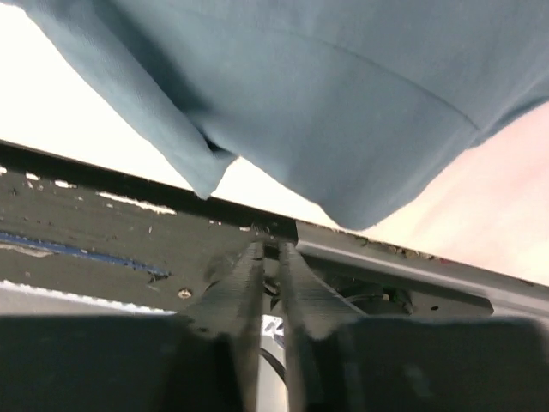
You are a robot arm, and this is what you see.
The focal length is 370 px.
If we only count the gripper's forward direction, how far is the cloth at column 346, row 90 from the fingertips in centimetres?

Roughly 5.8 cm ahead of the tips.

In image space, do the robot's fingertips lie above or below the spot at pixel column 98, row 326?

In the image, the robot's fingertips are above the spot at pixel column 98, row 326.

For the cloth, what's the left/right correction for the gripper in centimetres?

3.2 cm to the right to line up with the cloth.

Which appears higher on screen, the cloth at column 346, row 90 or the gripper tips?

In the picture, the cloth at column 346, row 90 appears higher than the gripper tips.

